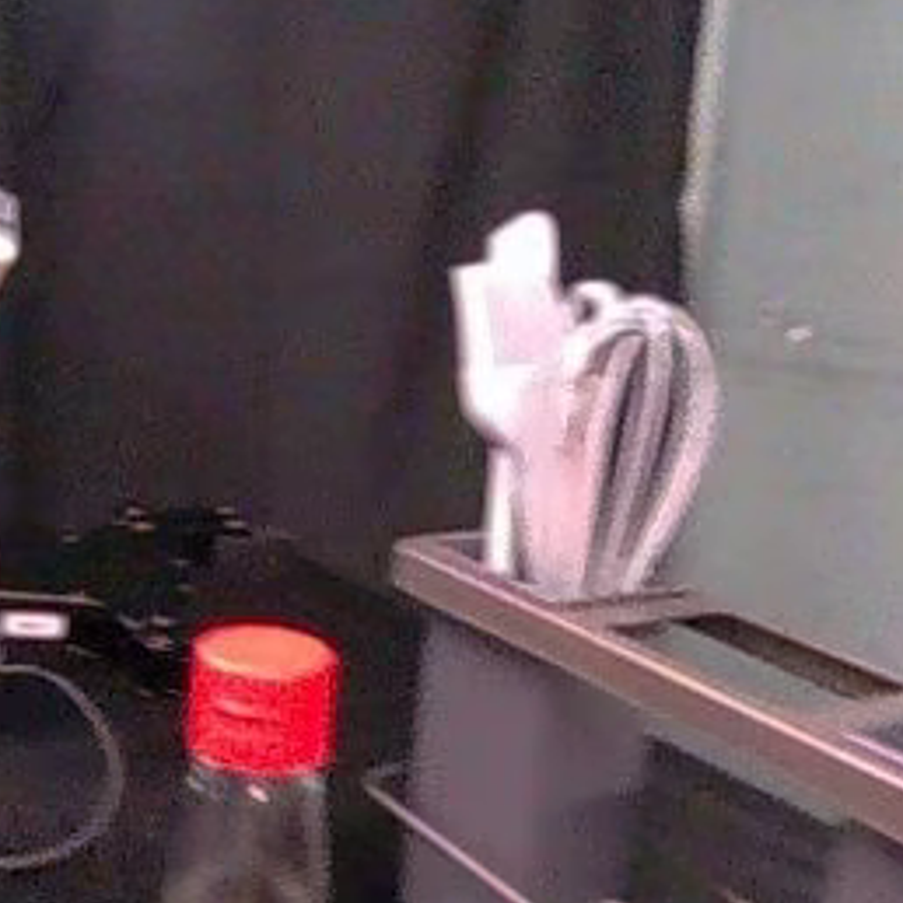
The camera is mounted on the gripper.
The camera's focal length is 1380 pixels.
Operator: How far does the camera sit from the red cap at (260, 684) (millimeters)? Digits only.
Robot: 277
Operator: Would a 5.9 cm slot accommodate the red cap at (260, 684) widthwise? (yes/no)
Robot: Yes
